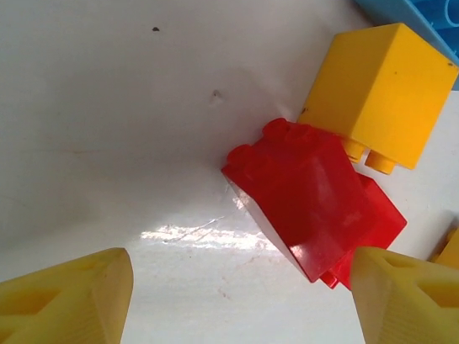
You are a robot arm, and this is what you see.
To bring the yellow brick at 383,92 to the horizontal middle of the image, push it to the left.
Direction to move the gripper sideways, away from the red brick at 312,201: left.
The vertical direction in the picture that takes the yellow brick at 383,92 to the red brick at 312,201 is down.
